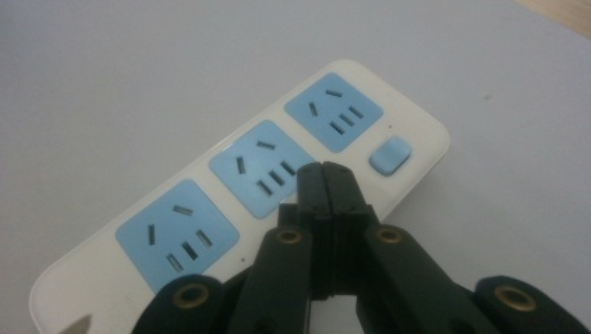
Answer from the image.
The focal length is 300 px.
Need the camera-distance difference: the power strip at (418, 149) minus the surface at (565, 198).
-0.024 meters
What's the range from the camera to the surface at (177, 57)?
0.191 meters
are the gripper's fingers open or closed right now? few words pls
closed, tips together
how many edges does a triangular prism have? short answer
nine edges
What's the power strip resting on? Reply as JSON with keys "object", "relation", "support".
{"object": "power strip", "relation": "on", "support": "plain grey surface"}
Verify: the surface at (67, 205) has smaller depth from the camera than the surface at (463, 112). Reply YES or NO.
YES
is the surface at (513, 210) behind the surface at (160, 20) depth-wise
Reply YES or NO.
NO
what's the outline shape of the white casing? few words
long rectangle with rounded corners
